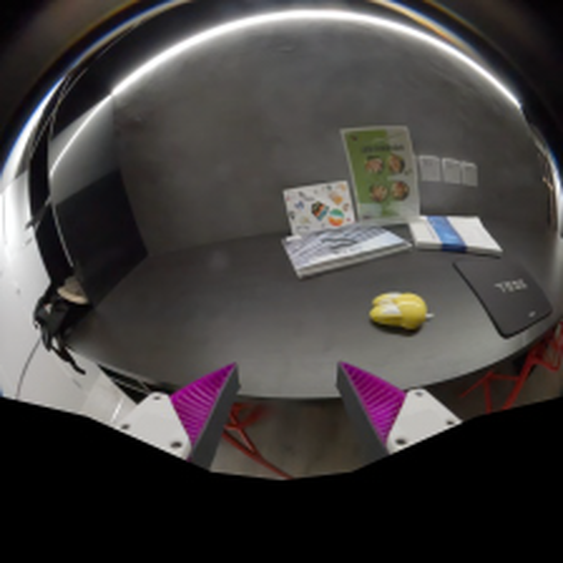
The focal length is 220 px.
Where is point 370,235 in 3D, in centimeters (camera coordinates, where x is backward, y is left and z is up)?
(-58.1, -25.2, 13.0)

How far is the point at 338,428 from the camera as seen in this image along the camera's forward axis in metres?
1.029

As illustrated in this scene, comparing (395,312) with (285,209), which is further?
(285,209)

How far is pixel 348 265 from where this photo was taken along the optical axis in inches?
19.00

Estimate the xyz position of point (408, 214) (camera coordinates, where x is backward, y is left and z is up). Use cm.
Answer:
(-59.5, -40.3, 21.0)

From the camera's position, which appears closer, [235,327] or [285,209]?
[235,327]

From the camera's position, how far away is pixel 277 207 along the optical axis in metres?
0.727

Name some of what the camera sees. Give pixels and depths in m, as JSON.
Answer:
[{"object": "dark grey table", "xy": [252, 302], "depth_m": 0.438}, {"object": "green printed sheet", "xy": [383, 167], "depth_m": 0.535}, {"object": "small blue-white booklet", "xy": [456, 235], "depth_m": 0.466}, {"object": "yellow mouse", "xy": [398, 310], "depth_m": 0.298}]

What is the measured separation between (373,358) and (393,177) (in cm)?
53.9

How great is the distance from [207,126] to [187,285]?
0.547 meters

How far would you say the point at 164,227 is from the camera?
0.821m

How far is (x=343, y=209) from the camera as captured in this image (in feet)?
2.195

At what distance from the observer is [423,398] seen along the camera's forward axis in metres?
0.081

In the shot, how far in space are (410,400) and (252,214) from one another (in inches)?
29.56

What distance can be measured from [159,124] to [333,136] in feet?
2.151

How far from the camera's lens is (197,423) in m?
0.081

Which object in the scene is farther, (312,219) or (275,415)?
(275,415)

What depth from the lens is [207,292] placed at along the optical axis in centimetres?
50.5
